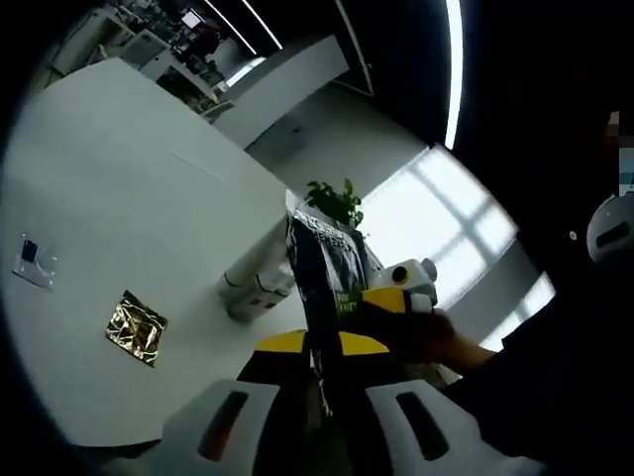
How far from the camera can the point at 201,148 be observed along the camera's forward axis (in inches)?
24.22

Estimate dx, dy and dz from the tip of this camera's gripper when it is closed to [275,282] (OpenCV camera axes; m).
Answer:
(-0.059, 0.009, 0.151)

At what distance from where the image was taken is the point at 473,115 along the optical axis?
168.1 centimetres

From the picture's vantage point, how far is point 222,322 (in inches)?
10.41

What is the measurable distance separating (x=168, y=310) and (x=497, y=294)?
2.942 meters

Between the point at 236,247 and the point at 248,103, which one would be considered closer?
the point at 236,247

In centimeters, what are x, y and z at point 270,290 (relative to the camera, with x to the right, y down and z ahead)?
(-7.0, 7.1, 27.9)

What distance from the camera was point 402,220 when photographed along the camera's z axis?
2544 mm

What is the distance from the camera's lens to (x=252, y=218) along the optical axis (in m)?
0.621

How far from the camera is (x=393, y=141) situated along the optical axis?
278.4cm

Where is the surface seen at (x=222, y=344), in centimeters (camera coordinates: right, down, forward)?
(-13.4, 14.3, 23.5)

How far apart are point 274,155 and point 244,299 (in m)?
3.551

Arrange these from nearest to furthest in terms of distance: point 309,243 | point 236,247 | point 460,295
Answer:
point 309,243 → point 236,247 → point 460,295

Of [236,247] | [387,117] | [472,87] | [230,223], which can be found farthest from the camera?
[387,117]

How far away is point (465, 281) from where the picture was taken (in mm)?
2104

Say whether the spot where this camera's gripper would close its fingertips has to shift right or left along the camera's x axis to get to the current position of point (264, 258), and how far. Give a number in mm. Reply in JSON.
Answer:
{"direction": "left", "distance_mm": 77}

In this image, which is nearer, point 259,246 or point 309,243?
point 309,243

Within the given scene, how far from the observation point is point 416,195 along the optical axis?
2539mm

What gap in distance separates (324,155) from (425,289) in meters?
3.145

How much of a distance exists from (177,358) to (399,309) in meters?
0.243

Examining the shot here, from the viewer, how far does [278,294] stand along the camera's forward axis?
0.971ft

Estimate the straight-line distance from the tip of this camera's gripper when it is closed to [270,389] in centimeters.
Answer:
6.9

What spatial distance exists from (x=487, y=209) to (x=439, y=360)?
9.251 feet

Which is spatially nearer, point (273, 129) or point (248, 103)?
point (248, 103)

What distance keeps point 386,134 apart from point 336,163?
3.041 ft

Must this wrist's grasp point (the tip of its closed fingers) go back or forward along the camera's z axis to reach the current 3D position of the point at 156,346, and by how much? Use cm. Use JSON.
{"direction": "forward", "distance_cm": 2.4}

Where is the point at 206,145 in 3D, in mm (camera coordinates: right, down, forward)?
(-452, -364, 676)
